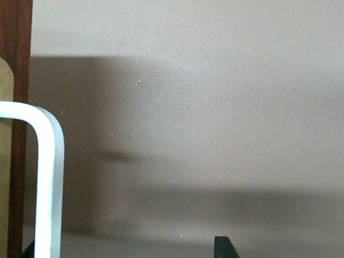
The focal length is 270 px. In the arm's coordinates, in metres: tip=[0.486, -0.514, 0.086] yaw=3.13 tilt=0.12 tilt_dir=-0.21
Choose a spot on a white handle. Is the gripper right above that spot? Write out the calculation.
White handle: pixel (48, 201)
Where the gripper would land: (154, 199)
Error right in the picture ≈ -0.026 m
Error up in the picture ≈ 0.041 m
Picture right, in the arm's axes = (cos(yaw), sin(yaw)) = (cos(3.13), sin(3.13)) = (-1.000, 0.012)
Picture up, in the arm's axes = (-sin(yaw), cos(yaw)) = (-0.012, -1.000)
Move = error right × picture right + error up × picture up = -0.026 × (-1.000, 0.012) + 0.041 × (-0.012, -1.000) = (0.026, -0.041) m
New position = tip + move = (0.486, -0.514) + (0.026, -0.041) = (0.512, -0.555) m
Distance to move = √(0.026² + (-0.041)²) = 0.049 m
Lined up (within 0.02 m)? 0.049 ≥ 0.02, so no
